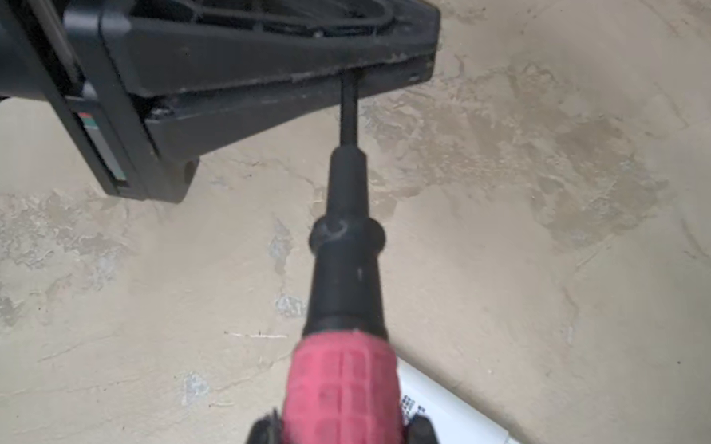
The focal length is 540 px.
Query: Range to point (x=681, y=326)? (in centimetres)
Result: 30.2 cm.
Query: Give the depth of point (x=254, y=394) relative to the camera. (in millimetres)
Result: 319 mm.
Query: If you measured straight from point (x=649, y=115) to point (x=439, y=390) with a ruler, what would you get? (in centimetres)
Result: 22.3 cm.
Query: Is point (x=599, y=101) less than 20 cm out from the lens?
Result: No.
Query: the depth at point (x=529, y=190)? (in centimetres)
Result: 34.8 cm.
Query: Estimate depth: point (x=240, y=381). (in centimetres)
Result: 32.3 cm.
